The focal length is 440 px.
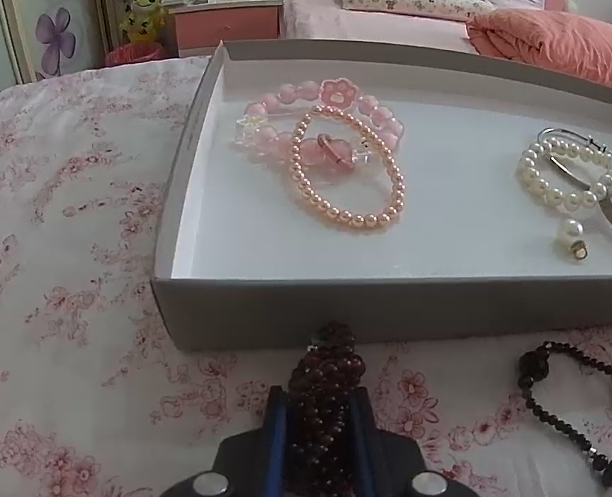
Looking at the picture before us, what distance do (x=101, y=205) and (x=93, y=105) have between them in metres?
0.126

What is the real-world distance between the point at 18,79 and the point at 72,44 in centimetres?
45.1

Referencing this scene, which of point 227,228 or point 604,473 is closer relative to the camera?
point 604,473

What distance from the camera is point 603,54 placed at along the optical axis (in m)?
0.895

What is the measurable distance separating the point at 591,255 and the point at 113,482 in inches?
8.40

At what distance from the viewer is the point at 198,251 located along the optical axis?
165 mm

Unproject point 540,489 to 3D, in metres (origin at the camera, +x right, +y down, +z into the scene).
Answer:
(0.071, 0.071, 0.102)

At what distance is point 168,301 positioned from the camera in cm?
11.6

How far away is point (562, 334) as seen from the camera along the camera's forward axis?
142 mm

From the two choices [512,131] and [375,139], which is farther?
[512,131]

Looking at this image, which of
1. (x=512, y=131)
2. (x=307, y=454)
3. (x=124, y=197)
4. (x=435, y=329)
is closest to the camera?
(x=307, y=454)

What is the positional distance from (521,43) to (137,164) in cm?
117.4

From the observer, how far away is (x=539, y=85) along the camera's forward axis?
0.909 ft

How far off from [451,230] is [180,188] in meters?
0.111

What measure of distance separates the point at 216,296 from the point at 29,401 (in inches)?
3.07

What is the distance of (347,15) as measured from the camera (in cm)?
140.5

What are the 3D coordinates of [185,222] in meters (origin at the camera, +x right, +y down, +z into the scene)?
(-0.043, -0.010, 0.151)

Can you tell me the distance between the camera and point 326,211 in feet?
0.584

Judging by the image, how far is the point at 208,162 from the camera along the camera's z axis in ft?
0.677

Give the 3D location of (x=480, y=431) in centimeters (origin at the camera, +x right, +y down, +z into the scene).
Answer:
(5.4, 5.5, 11.7)

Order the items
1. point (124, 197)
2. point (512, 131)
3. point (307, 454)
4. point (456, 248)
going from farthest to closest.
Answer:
point (512, 131)
point (124, 197)
point (456, 248)
point (307, 454)

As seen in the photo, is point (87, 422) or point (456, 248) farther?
point (456, 248)

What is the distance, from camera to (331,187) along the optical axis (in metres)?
0.196
